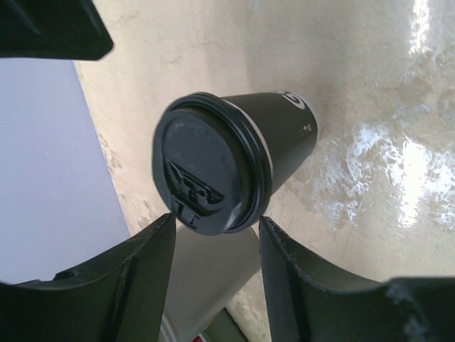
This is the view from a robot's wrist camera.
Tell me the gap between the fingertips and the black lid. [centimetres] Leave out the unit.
3.1
